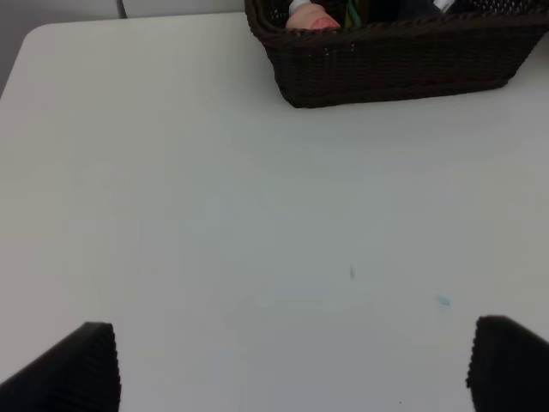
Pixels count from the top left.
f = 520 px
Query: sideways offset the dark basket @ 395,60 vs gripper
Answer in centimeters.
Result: right by 10.1cm
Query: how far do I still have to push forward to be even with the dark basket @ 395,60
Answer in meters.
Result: 0.374m
